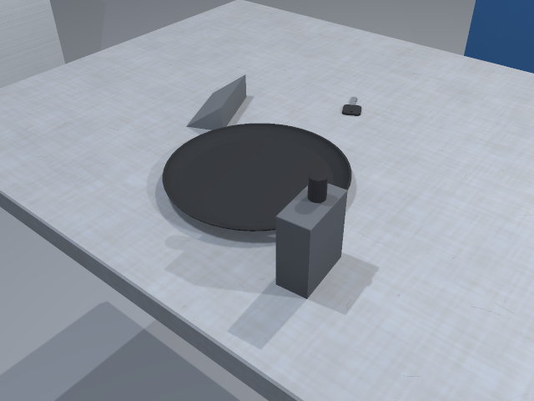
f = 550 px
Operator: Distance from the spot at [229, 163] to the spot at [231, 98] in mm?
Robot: 118mm
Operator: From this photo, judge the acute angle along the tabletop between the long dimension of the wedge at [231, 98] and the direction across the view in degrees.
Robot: 74°
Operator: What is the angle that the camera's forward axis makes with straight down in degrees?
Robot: 53°
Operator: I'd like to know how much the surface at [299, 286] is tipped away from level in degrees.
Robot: 90°
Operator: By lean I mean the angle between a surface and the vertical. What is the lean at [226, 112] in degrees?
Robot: 0°
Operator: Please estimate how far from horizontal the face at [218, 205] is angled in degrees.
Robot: 0°
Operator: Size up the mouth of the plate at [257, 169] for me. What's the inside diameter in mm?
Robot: 201mm
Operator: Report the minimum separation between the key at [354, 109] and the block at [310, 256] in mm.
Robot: 263mm
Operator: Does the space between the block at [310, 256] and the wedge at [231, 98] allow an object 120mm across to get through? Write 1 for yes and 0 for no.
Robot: 1
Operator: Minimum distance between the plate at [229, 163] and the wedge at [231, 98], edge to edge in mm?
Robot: 14mm
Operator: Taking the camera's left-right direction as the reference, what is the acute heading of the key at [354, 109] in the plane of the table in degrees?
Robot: 78°
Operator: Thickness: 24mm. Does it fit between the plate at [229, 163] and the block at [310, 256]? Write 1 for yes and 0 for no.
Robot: 0
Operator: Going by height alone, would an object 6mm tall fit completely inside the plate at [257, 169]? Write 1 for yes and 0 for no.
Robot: 1
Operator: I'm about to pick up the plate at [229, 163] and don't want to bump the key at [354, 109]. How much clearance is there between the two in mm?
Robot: 85mm
